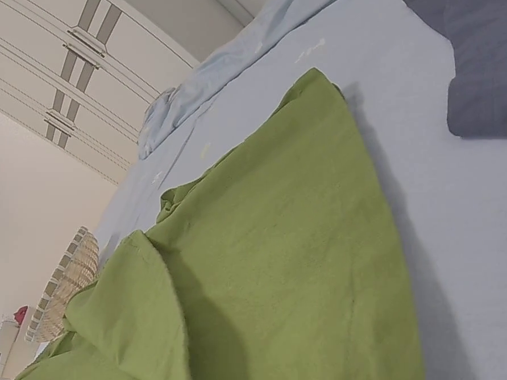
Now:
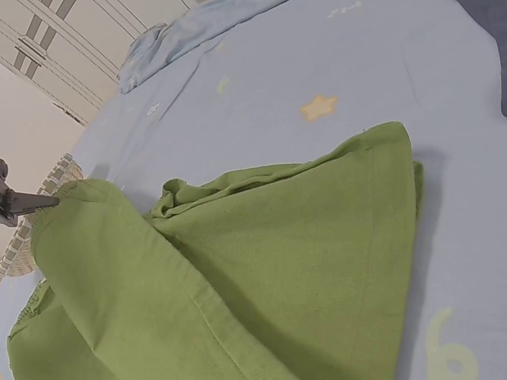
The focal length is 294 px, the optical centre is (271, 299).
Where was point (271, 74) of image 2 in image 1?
[242, 133]
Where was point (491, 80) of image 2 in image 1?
[445, 92]
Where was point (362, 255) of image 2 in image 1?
[274, 348]
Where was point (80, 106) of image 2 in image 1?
[112, 171]
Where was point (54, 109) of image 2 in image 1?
[89, 176]
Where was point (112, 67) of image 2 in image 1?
[135, 133]
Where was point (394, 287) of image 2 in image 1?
out of view
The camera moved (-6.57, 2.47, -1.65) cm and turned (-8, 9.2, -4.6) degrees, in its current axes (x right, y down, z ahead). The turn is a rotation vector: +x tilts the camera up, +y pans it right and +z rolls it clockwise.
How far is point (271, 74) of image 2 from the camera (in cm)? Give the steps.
Same point in image 1: (242, 133)
Lens distortion: too large to triangulate
Estimated depth ≈ 29.6 cm
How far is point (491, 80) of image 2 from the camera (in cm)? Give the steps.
Same point in image 1: (445, 92)
Lens distortion: too large to triangulate
Estimated depth ≈ 14.3 cm
